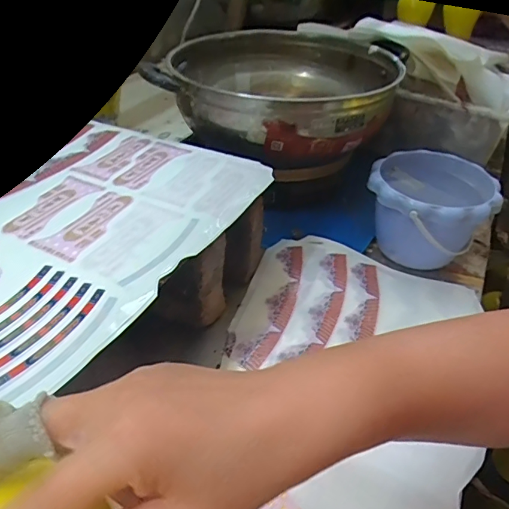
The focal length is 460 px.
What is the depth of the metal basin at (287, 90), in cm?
68.6
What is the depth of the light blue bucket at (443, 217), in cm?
60.6
